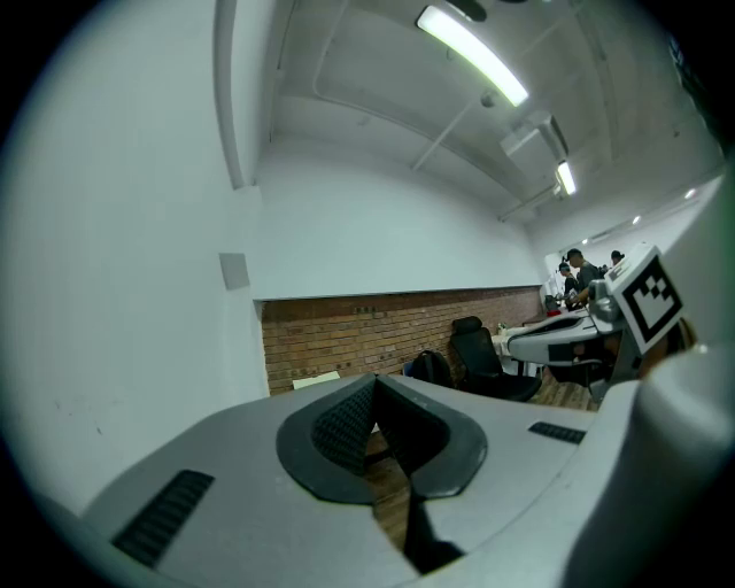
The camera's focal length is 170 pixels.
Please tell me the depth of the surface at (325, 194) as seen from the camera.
1.35 m.
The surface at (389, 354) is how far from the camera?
1.41 m.
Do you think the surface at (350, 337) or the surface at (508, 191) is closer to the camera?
The surface at (350, 337).
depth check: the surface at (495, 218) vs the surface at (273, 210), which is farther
The surface at (495, 218).
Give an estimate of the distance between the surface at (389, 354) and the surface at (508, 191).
3.54 m.
